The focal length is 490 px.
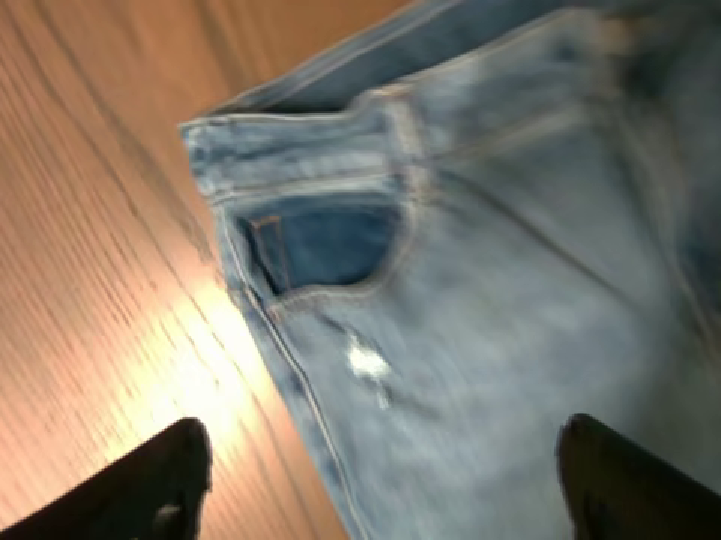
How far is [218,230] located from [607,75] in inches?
8.16

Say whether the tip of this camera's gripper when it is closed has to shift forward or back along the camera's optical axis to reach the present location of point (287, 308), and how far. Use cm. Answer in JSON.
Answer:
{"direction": "forward", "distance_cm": 16.3}

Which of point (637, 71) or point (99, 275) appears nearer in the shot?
point (637, 71)

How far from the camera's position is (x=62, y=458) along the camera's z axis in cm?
28.1

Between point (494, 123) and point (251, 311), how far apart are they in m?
0.156

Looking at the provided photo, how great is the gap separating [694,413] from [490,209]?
0.160m

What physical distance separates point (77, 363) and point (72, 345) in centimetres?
1.0

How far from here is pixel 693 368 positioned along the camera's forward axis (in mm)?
251

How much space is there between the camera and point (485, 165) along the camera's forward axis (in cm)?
23.9

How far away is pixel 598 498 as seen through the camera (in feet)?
0.260

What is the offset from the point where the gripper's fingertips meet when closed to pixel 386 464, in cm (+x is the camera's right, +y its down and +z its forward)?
(1.1, 7.4, 17.4)

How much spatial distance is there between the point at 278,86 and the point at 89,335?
0.541ft

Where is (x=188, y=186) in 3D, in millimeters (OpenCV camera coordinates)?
(-86, -42, 250)

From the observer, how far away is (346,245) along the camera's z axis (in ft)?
0.821

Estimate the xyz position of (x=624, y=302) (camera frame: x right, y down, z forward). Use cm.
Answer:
(13.8, 1.7, 24.7)

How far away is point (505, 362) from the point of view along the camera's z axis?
255 mm

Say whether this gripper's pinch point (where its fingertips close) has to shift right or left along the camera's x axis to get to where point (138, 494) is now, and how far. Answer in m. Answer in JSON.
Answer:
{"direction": "left", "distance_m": 0.036}

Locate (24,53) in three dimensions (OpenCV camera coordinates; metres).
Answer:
(-0.162, -0.105, 0.243)

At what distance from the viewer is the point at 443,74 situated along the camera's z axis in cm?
23.3

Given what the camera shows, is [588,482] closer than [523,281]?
Yes

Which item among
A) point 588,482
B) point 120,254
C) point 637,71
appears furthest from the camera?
point 120,254

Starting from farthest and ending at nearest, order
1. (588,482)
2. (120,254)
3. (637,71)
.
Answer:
(120,254)
(637,71)
(588,482)

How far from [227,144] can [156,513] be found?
0.197 meters

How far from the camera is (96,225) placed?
0.256 meters

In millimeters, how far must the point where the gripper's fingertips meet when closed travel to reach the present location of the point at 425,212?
165

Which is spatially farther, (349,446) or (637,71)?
(349,446)

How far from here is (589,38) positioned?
0.227 metres
